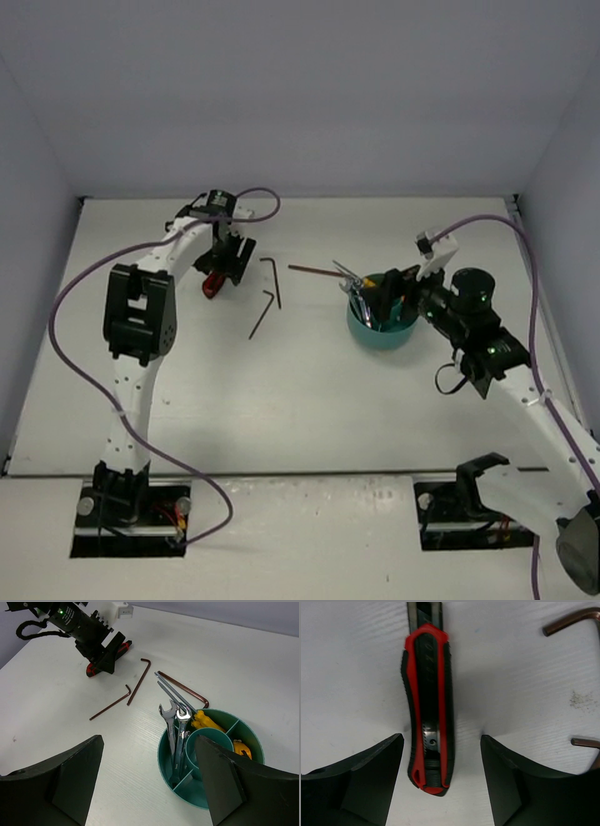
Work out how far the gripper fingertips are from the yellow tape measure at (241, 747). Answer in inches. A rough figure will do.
7 in

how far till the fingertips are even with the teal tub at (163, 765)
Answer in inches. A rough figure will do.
2 in

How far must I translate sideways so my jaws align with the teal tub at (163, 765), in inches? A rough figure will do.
right by 1 in

